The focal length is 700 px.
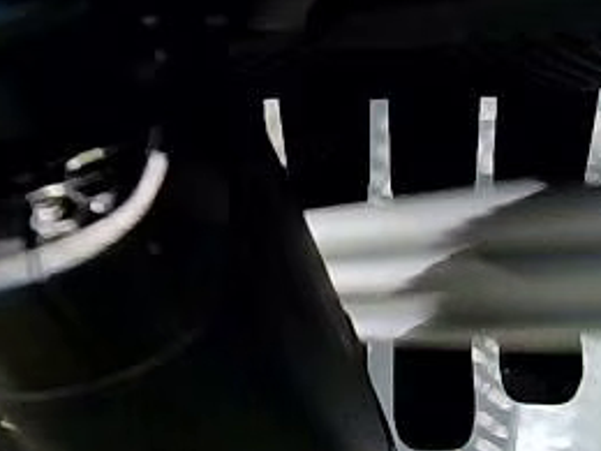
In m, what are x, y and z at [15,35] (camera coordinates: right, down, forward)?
(-0.019, -0.013, 0.052)

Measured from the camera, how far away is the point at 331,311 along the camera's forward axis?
2.69 inches

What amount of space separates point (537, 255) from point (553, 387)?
35 millimetres

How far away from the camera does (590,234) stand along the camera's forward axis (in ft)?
0.34

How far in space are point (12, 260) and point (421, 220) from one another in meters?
0.07

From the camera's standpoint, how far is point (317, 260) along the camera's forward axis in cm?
6.8

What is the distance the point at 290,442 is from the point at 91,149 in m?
0.03

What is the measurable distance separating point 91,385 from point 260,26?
31 mm

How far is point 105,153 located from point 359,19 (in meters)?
0.02

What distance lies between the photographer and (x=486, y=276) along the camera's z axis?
0.11m

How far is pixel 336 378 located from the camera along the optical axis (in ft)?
0.23

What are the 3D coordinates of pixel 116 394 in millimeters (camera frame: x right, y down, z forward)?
(-15, 14, 57)

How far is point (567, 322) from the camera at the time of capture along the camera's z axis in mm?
109

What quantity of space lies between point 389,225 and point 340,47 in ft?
0.17

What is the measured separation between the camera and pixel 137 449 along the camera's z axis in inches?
2.37

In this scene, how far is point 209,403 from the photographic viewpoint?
0.06m

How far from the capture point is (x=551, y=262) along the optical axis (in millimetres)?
106

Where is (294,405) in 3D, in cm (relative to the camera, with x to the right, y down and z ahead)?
(0.0, 1.7, 6.4)
